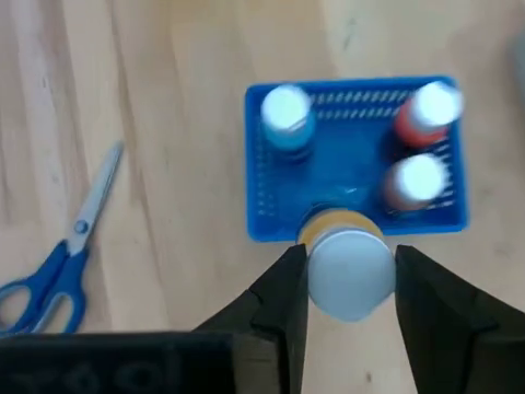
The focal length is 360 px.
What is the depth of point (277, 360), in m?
0.056
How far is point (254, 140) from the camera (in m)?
0.257
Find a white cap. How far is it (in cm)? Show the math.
Position in the image: (350, 261)
Edge pixels: (351, 229), (351, 321)
Size in pixels = 321 - 229 = 92 px
Physical size ~ 2.5 cm
Depth = focal length * physical size / size in pixels = 360 * 2.5 / 92 = 9.8 cm
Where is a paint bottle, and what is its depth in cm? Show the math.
Position in the image: (433, 107)
Edge pixels: (403, 142), (452, 87)
Size in pixels = sqrt((452 - 403)**2 + (142 - 87)**2) = 74 px
Physical size ~ 4.6 cm
Depth = focal length * physical size / size in pixels = 360 * 4.6 / 74 = 22.4 cm
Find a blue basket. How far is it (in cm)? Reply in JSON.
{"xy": [336, 180], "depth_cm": 30.3}
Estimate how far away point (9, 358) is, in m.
0.035
